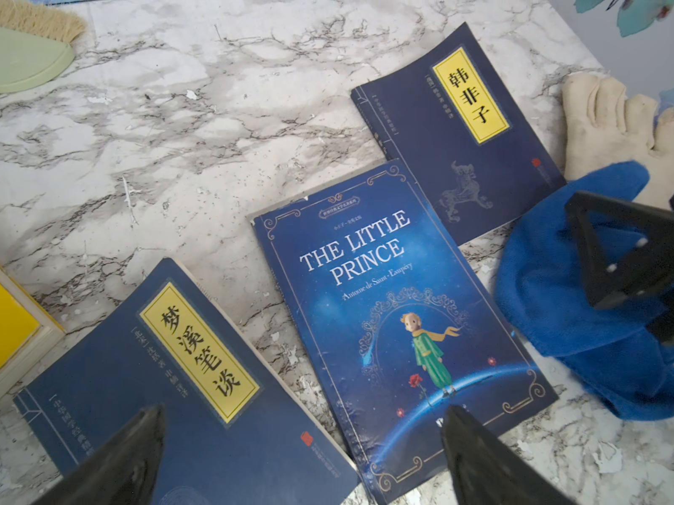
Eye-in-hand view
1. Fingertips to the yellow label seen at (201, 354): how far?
11 cm
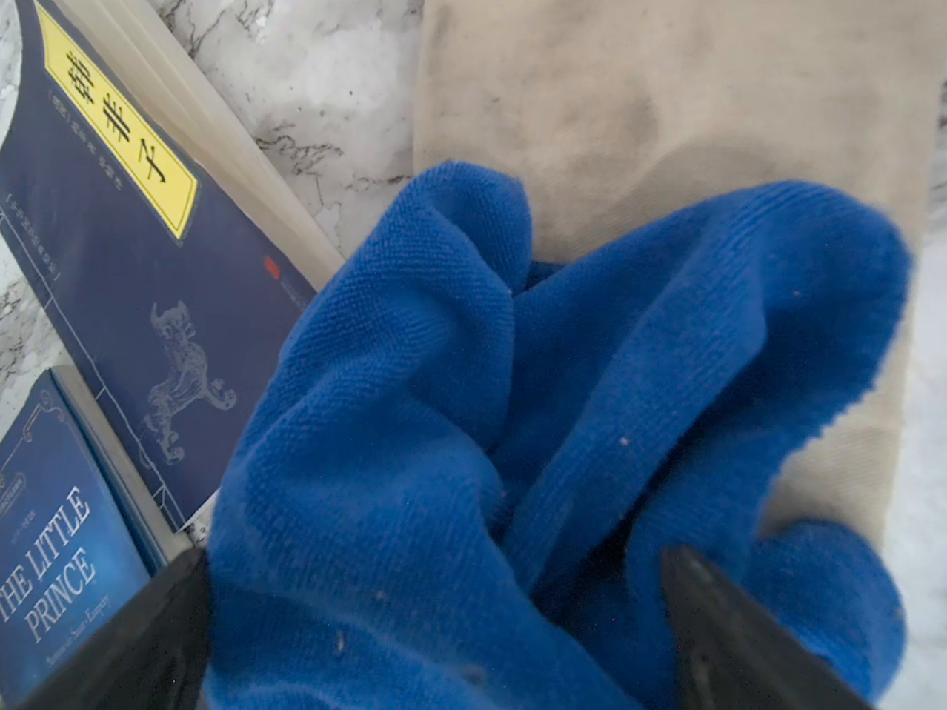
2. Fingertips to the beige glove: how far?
14 cm
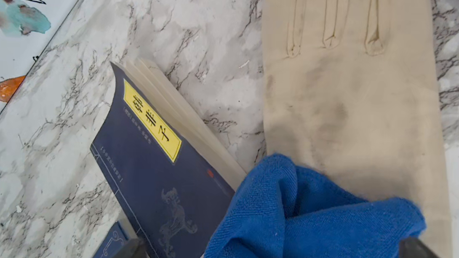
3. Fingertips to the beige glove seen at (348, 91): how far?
15 cm
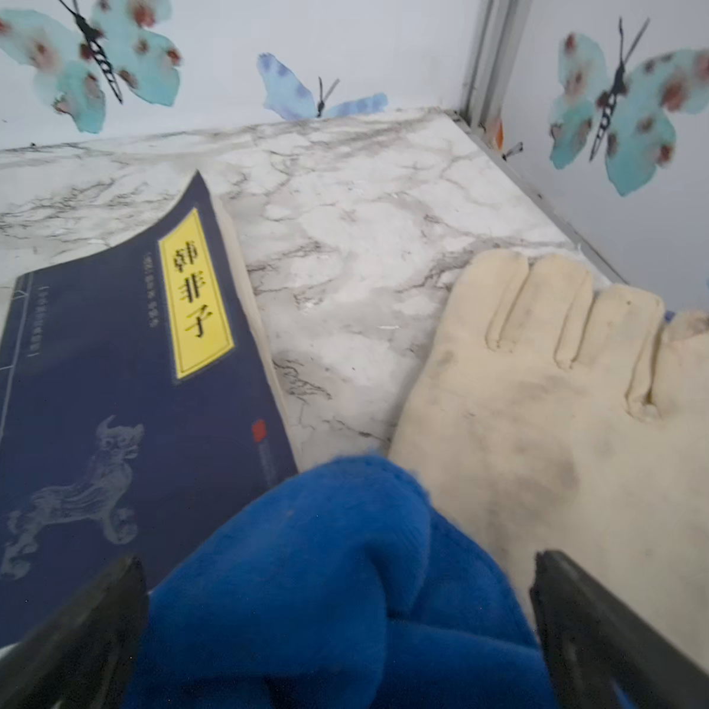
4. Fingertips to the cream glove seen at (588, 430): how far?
13 cm
